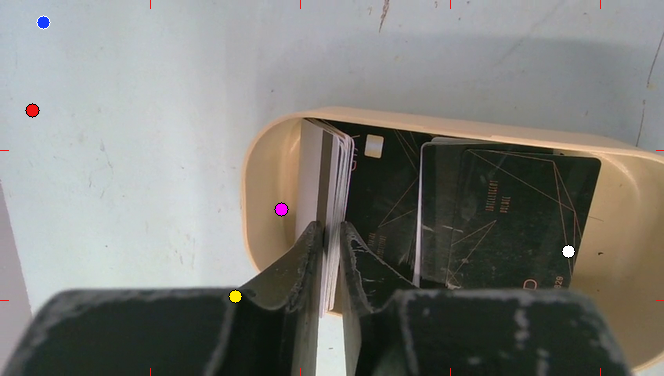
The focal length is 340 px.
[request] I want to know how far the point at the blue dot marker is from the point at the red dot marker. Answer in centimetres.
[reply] 6.9
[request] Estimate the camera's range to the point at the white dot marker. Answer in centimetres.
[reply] 15.0
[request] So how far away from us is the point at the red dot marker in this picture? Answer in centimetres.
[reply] 25.7
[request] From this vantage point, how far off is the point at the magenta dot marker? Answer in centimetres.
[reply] 19.6
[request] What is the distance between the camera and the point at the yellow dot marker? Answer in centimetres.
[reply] 3.4
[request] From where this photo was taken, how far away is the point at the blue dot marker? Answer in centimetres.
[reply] 22.8
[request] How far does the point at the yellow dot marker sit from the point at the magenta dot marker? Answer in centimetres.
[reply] 16.3
